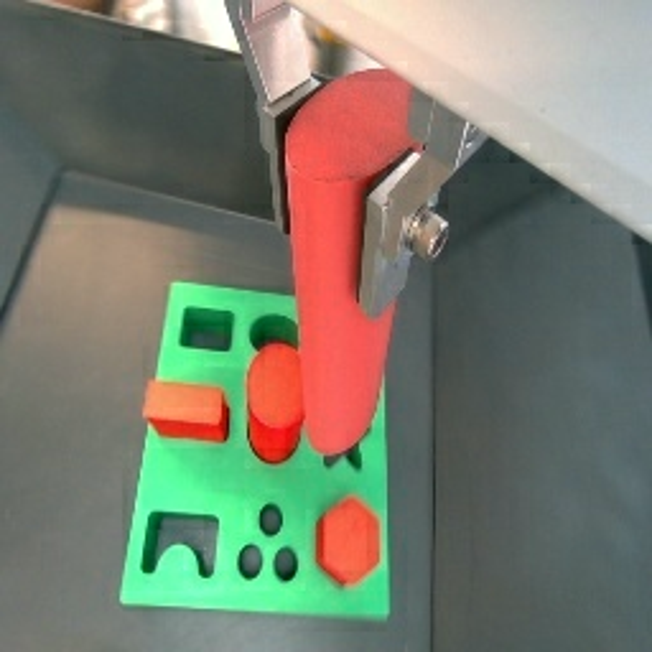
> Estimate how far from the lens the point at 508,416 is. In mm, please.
404 millimetres
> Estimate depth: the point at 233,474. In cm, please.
36.8 centimetres
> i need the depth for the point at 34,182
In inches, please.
18.6 inches
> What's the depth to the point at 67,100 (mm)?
447 millimetres
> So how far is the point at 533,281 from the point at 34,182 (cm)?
58.5 centimetres
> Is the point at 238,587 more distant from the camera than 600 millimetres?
no
